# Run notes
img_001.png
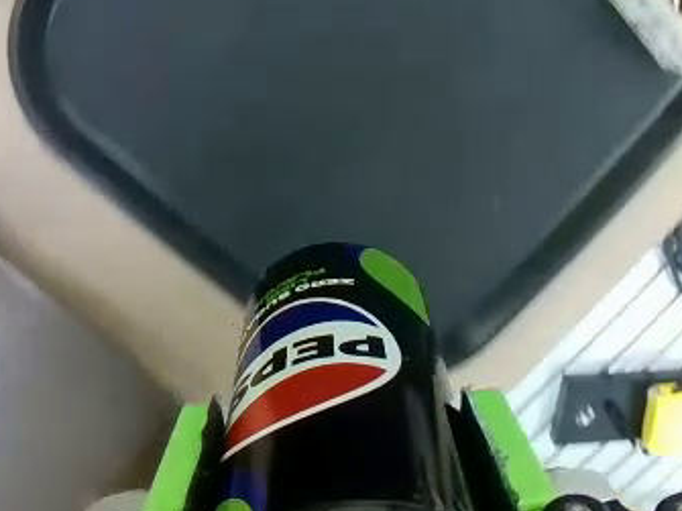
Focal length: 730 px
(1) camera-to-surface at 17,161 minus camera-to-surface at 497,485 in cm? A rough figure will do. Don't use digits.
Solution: twenty centimetres
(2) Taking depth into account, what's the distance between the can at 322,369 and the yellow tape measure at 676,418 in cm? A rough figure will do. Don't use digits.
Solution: fifty-two centimetres
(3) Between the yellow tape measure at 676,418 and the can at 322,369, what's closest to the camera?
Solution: the can
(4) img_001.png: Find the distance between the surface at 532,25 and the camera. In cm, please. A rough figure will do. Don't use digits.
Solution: thirty-one centimetres
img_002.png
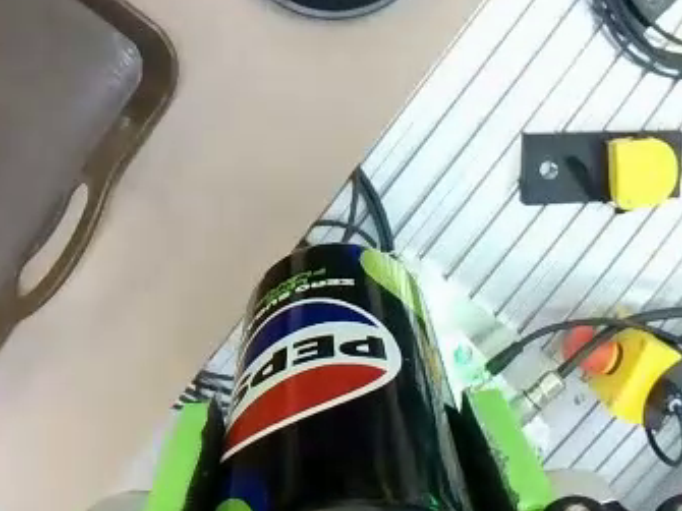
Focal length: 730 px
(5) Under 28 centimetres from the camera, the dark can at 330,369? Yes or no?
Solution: yes
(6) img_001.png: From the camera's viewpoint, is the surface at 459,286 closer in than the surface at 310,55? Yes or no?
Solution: no
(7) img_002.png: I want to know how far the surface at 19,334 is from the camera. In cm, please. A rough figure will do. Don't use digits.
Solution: forty-five centimetres
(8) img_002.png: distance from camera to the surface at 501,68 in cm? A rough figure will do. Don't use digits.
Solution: fifty-eight centimetres
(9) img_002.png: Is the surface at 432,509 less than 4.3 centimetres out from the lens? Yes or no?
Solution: no
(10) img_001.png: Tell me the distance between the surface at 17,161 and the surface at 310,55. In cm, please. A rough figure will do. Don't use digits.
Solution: fourteen centimetres
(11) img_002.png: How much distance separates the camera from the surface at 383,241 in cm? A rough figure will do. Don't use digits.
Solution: sixty-one centimetres
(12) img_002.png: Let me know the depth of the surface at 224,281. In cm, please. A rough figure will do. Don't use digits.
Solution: forty-six centimetres
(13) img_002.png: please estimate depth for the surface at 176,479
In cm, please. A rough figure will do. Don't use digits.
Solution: eleven centimetres
